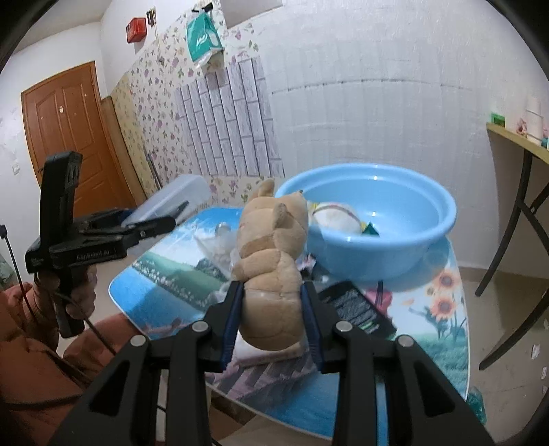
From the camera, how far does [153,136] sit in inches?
50.08

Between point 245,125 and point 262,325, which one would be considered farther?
point 245,125

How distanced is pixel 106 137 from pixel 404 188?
88.43 inches

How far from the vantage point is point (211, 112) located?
0.945 metres

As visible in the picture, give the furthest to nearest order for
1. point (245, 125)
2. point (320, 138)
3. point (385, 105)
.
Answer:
point (245, 125), point (320, 138), point (385, 105)

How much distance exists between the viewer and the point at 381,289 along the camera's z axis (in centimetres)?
23.1

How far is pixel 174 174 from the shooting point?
139.5cm

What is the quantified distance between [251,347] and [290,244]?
0.117 metres

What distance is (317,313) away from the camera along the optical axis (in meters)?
0.086

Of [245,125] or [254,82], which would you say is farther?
[245,125]

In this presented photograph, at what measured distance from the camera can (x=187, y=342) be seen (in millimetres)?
64

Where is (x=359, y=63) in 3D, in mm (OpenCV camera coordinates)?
(309, -594, 515)

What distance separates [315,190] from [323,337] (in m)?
0.311

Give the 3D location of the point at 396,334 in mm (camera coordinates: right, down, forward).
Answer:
(131, 109, 174)

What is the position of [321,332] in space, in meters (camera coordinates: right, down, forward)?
(0.019, 0.039, 0.074)

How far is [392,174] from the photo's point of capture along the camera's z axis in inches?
12.71

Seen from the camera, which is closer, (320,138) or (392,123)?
(392,123)

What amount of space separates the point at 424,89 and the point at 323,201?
616 millimetres

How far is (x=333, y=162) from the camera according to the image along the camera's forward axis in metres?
0.807

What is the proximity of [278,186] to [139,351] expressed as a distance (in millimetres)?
1004

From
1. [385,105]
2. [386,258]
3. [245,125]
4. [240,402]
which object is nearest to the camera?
[240,402]

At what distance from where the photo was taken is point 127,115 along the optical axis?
128.7 cm

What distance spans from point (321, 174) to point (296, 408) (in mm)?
351
